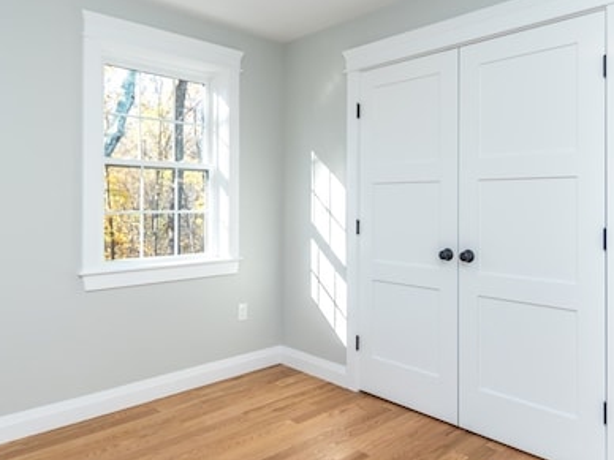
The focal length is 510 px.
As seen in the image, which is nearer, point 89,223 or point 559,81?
point 559,81

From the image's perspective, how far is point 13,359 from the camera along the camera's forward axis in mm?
3011

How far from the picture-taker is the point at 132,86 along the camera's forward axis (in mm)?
3441

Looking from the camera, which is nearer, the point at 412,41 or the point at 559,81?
the point at 559,81

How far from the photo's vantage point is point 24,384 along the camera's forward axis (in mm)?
3052

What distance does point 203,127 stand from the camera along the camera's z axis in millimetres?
3771

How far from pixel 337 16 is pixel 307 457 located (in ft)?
8.79

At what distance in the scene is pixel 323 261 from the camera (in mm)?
3726

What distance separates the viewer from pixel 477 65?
2.61 m

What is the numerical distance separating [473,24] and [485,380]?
1.93 meters

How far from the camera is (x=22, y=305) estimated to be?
3.02 m

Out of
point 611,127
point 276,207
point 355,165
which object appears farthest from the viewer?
point 276,207

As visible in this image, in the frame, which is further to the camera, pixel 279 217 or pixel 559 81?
pixel 279 217

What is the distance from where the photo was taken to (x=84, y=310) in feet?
10.6

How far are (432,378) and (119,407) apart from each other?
1.90m

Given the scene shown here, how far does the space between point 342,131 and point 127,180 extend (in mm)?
1430

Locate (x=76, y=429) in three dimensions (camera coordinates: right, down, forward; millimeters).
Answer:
(-1244, 1089, 3132)

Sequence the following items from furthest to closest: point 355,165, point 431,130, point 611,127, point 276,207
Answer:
point 276,207, point 355,165, point 431,130, point 611,127

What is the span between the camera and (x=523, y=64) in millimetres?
2402

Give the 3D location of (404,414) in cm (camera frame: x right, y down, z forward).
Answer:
(59, 109, 307)

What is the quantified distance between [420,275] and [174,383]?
1.77 m

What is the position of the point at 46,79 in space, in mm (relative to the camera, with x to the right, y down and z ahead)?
(-1425, -848, 3017)

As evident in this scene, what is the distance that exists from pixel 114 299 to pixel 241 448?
121cm
